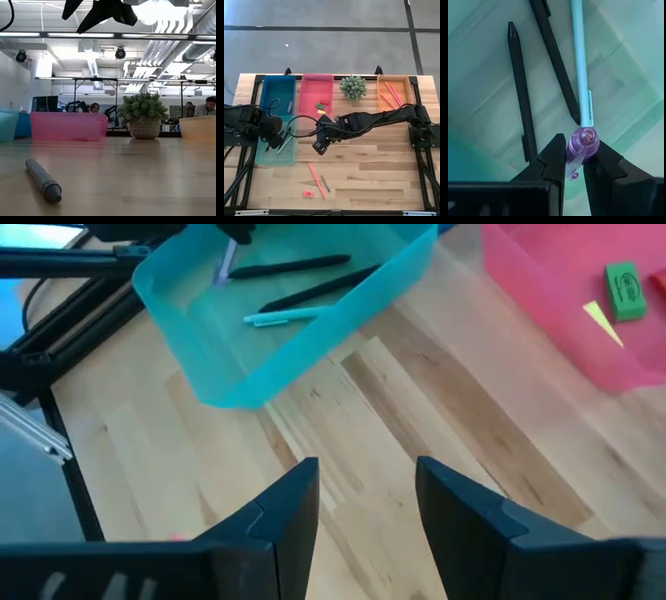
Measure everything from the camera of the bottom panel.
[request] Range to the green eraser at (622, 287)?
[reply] about 27.6 centimetres
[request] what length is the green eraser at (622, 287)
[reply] about 5.0 centimetres
